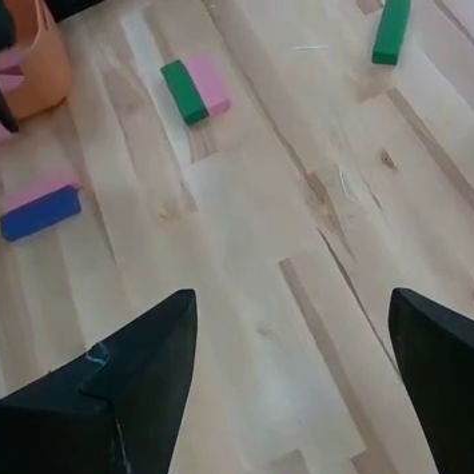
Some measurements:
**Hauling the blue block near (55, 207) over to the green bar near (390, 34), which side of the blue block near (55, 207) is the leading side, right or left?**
Right

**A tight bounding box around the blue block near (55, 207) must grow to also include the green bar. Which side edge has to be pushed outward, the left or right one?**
Right

